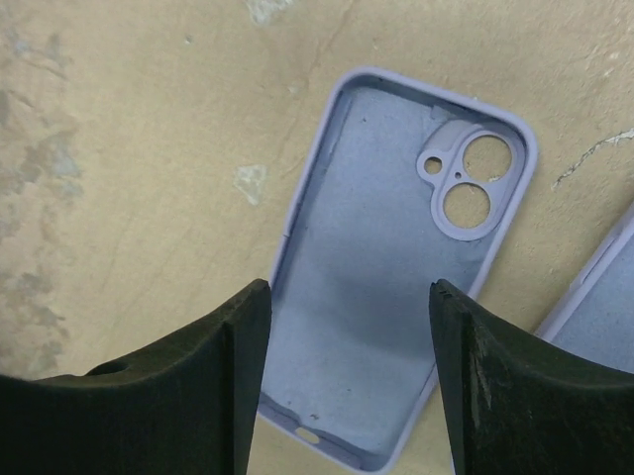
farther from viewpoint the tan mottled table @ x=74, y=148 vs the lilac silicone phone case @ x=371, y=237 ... The tan mottled table
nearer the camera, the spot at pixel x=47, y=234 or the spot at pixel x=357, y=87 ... The spot at pixel x=357, y=87
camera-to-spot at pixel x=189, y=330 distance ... 4.0 inches
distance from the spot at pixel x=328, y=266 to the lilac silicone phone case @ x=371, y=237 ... 0.9 inches
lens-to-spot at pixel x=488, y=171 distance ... 5.8 inches
